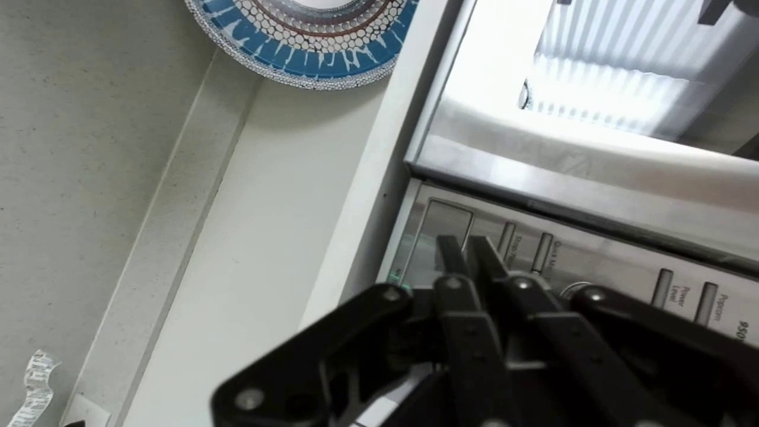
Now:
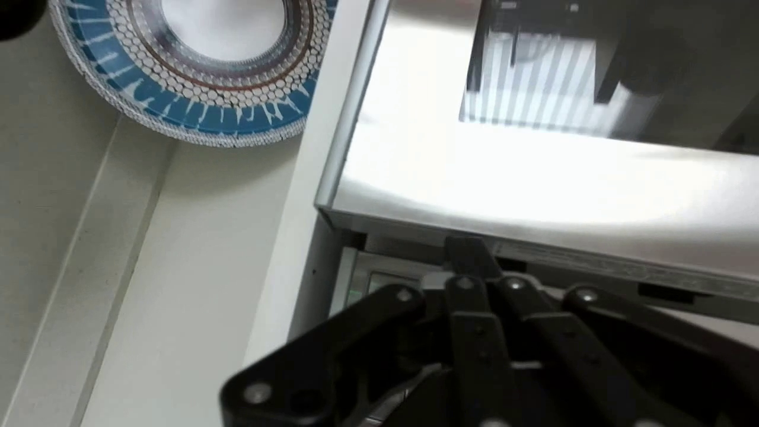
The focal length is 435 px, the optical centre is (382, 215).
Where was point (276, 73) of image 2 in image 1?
[358, 22]
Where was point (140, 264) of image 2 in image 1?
[224, 185]
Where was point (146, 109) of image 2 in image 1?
[241, 47]
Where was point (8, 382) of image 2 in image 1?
[116, 267]
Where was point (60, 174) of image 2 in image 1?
[165, 99]
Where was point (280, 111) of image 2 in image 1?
[357, 59]
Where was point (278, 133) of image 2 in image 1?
[354, 80]
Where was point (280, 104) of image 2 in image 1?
[358, 53]
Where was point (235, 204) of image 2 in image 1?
[309, 142]
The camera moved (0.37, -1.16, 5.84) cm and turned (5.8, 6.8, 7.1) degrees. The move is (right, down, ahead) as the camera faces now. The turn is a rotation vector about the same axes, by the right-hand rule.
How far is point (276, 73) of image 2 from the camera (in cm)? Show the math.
Same point in image 1: (358, 22)
Lens distortion: small
Without the rotation = (358, 22) rotated by (-5.8, -6.8, -7.1) degrees = (287, 77)
Shift in x = 287 - 276 = 11 px
Pixels from centre = 287 - 382 = -95 px
Depth = (focal length * move right - pixels from centre * move ahead) / shift = (435 * 0.37 - (-95) * 5.84) / 11 = (160.95 - (-554.8)) / 11 = 715.75 / 11 = 65.1 cm
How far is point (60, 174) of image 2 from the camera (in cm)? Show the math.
Same point in image 1: (165, 99)
Lens distortion: small
Without the rotation = (165, 99) rotated by (-5.8, -6.8, -7.1) degrees = (90, 171)
Shift in x = 90 - 60 = 30 px
Pixels from centre = 90 - 382 = -292 px
Depth = (focal length * move right - pixels from centre * move ahead) / shift = (435 * 0.37 - (-292) * 5.84) / 30 = (160.95 - (-1705.28)) / 30 = 1866.23 / 30 = 62.2 cm
